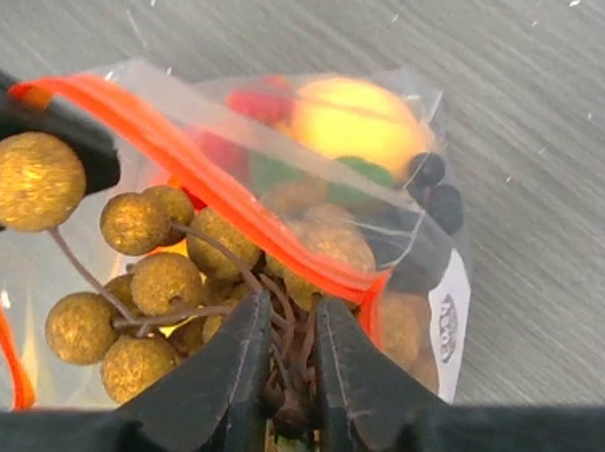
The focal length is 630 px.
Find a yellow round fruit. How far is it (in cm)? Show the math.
Location: (29, 180)
Edge pixels: (15, 135), (46, 228)
Apparent span = sqrt((46 - 15)**2 + (228 - 135)**2) = 98 px
Real span ~ 2.7 cm
Distance from the camera = focal length * real span / apparent span = 630 * 2.7 / 98 = 17.4 cm
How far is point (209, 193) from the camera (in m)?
0.173
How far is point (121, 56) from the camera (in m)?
0.437
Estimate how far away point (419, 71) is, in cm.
40.2
